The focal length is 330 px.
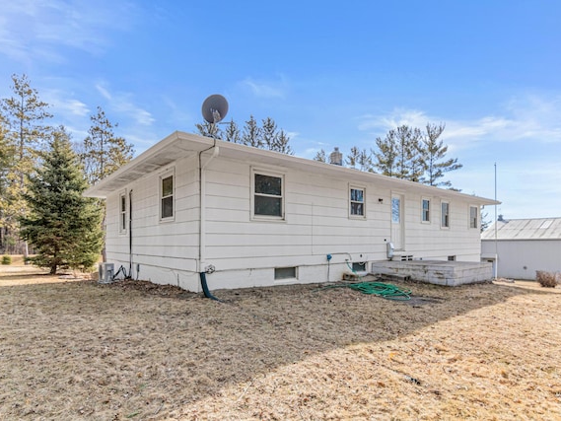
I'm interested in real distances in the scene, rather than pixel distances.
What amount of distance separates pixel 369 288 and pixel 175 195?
182 inches

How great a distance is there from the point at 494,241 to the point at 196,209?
82.2 feet

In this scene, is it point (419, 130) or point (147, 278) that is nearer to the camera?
point (147, 278)

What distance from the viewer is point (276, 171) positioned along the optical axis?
7.23m

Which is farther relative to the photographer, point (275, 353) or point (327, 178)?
point (327, 178)

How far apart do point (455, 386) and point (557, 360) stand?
161 cm

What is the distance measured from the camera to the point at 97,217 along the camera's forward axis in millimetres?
13095

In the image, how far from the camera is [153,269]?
26.4 feet

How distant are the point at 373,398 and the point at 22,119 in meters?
25.2

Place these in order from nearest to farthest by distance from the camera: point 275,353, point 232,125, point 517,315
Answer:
point 275,353 < point 517,315 < point 232,125

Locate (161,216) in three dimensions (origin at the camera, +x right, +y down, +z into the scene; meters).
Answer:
(-2.79, 0.14, 7.72)

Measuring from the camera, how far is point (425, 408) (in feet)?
7.56

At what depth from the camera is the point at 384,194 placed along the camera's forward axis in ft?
32.4

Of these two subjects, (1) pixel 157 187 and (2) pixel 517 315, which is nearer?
(2) pixel 517 315

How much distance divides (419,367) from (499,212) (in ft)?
102

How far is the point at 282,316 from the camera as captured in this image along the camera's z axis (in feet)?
15.5

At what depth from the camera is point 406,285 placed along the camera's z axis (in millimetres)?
7860

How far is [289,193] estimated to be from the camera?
24.5 feet

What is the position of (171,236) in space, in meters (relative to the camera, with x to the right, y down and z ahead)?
(-2.37, 0.55, 7.14)

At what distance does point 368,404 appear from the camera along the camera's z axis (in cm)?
236

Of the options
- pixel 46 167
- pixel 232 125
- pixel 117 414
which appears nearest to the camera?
pixel 117 414

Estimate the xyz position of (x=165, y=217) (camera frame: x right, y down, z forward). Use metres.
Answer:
(-2.64, 0.16, 7.54)

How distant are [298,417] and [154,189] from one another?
23.2 feet
